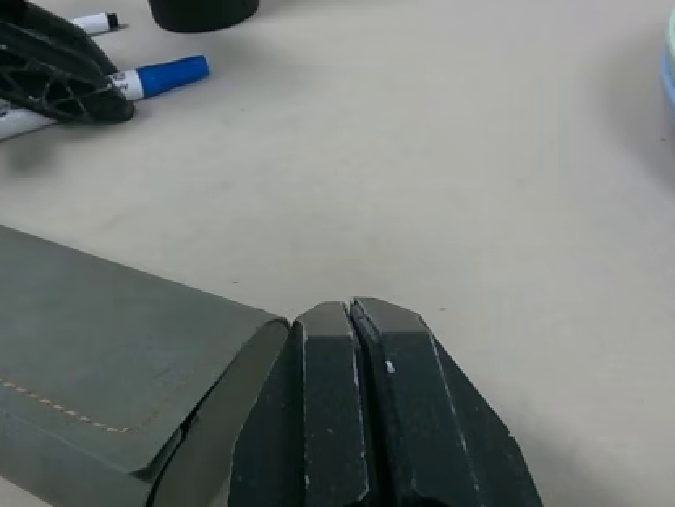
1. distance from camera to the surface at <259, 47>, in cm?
27.8 centimetres
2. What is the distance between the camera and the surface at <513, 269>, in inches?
6.8 inches
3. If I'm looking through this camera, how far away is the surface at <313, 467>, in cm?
6.2 centimetres
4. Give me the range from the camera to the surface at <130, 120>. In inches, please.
9.4 inches
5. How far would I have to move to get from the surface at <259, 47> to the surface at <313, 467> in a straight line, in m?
0.245 metres
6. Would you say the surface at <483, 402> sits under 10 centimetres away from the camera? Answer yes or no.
yes
